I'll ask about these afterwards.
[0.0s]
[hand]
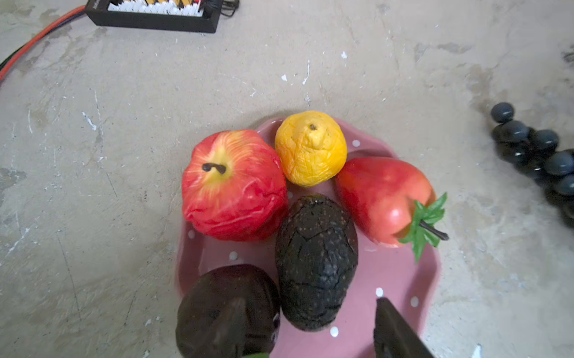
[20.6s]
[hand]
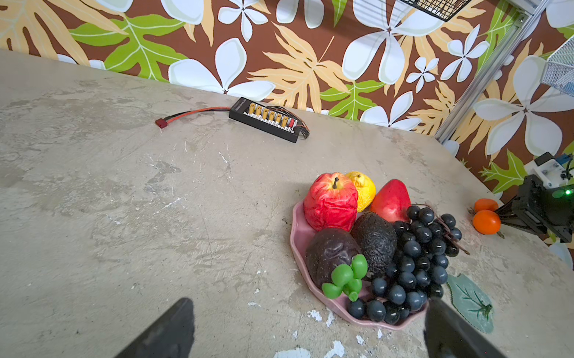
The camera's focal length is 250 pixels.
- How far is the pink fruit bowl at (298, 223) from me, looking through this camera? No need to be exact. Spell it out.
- thirteen inches
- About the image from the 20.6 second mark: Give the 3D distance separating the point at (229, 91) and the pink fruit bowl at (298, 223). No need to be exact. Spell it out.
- sixteen inches
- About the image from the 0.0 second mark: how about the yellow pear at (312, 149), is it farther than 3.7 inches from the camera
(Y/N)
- Y
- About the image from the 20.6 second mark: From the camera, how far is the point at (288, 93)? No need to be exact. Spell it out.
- twenty-five inches
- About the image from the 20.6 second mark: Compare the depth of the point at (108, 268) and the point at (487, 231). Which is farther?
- the point at (487, 231)
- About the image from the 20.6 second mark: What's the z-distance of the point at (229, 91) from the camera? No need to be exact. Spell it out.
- twenty-three inches
